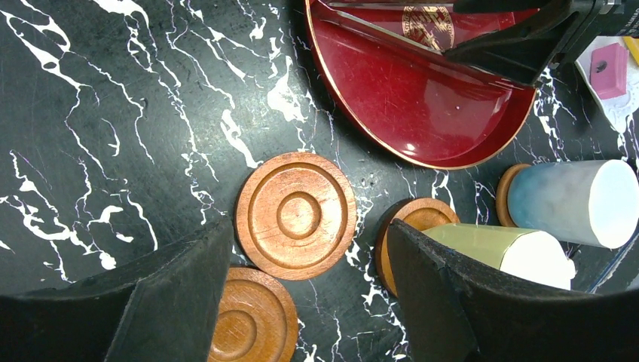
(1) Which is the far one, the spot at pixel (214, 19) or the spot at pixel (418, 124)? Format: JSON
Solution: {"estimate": "spot at pixel (418, 124)"}
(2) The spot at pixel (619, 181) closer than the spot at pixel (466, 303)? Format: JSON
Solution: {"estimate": false}
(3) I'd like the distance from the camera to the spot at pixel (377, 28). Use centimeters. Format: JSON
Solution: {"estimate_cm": 29.2}
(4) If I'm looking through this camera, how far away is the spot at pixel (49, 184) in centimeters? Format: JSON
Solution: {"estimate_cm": 21.7}
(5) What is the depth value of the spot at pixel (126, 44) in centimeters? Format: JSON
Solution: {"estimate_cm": 23.5}
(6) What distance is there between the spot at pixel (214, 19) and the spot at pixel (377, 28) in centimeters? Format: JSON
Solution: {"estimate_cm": 14.1}
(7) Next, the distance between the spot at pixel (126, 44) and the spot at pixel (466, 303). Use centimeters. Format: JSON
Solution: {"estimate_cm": 26.9}
